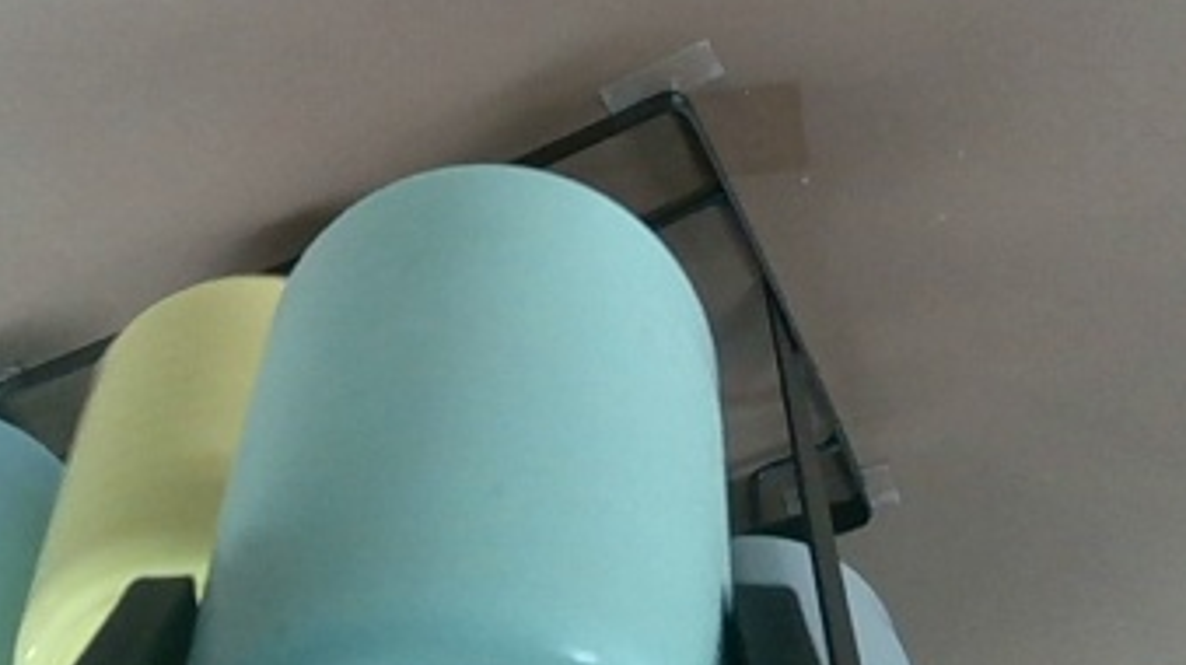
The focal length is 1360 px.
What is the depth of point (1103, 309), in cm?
35.6
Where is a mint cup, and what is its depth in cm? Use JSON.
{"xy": [449, 607], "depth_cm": 12.4}
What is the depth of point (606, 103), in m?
0.344
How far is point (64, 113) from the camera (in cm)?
35.1
